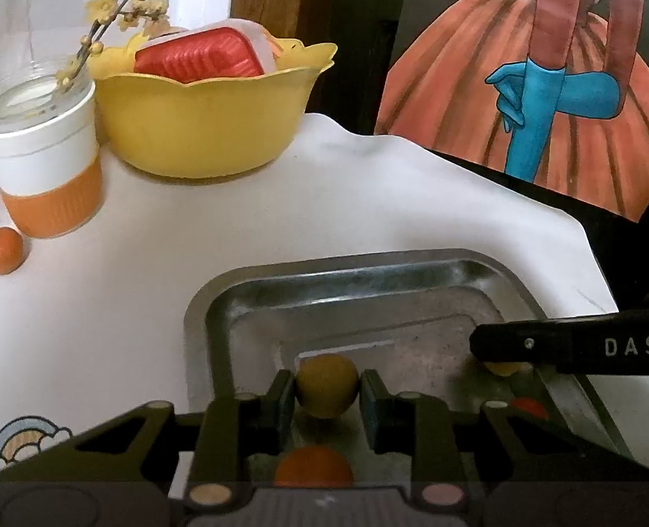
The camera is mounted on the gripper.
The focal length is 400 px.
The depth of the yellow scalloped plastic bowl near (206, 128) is 25 centimeters.
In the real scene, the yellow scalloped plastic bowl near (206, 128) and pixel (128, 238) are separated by 9 centimeters, point to point.
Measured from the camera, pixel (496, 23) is 50 centimeters away.
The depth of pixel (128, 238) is 24 centimeters.
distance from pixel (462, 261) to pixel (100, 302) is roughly 23 centimeters
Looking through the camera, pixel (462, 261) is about 25 centimeters away.
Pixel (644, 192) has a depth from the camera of 60 centimeters.
